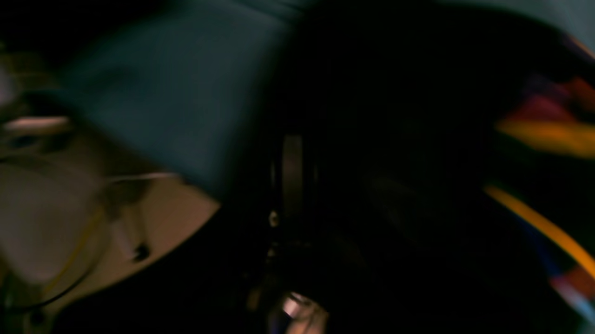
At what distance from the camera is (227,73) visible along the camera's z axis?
21.1cm

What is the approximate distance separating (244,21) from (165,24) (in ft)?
0.246

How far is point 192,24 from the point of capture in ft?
0.733

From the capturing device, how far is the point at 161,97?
0.713 feet

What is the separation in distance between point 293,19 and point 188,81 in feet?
0.335

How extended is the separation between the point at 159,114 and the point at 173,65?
0.045 m

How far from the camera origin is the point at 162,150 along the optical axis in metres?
0.210

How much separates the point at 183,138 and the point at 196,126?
15mm

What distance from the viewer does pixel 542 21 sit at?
6.74 inches

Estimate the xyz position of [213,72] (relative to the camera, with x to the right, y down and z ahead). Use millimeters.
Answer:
(-71, -80, 213)

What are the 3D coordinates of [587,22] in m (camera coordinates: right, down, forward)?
(0.196, -0.098, 0.167)

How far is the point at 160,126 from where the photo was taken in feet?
0.699

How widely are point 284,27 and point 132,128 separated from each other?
0.510 ft

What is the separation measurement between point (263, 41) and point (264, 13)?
0.025 metres

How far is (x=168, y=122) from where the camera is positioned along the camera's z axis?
0.212 meters

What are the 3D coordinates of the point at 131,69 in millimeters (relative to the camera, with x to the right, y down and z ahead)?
(-150, -88, 228)

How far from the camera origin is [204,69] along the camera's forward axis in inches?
8.46

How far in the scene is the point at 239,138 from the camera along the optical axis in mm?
198
